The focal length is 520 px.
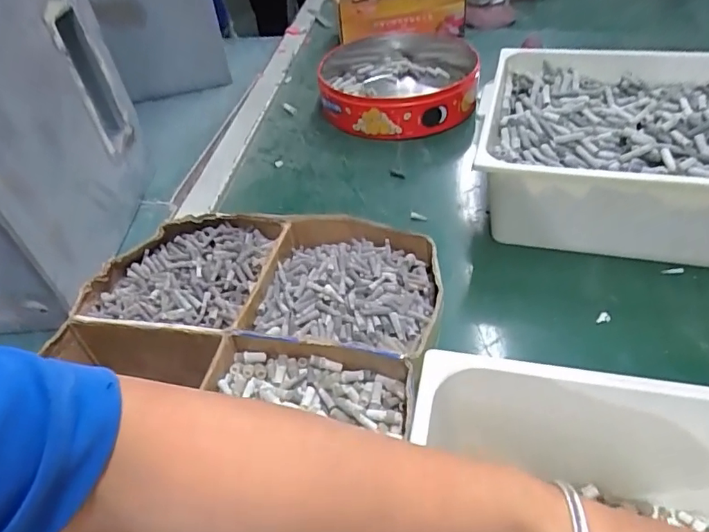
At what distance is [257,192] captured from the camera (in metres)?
0.705

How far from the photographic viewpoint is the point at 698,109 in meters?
0.544

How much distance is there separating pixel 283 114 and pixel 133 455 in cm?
67.9

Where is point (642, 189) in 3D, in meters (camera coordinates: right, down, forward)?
(0.257, -0.068, 0.468)

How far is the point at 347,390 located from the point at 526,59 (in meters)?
0.498

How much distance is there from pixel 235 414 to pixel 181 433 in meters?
0.023

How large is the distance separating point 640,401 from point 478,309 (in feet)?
0.753

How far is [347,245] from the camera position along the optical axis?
0.437 metres

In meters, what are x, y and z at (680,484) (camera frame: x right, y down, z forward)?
(0.210, 0.141, 0.337)

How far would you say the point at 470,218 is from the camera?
61.8 cm

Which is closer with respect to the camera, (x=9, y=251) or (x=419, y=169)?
(x=9, y=251)

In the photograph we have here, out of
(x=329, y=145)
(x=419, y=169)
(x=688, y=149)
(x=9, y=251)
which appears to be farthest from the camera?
(x=329, y=145)

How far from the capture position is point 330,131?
0.776m

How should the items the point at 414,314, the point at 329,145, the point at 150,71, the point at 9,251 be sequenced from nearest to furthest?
the point at 414,314 < the point at 9,251 < the point at 329,145 < the point at 150,71

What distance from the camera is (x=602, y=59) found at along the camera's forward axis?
62.1cm

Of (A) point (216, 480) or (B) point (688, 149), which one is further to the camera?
(B) point (688, 149)

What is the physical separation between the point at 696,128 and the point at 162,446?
564 mm

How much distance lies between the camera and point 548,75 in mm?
633

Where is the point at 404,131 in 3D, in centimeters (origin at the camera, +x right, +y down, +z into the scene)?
(6.9, -18.7, 72.7)

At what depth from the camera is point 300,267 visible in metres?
0.413

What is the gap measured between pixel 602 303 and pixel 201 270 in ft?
1.210

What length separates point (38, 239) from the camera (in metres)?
0.477

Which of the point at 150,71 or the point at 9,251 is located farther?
the point at 150,71
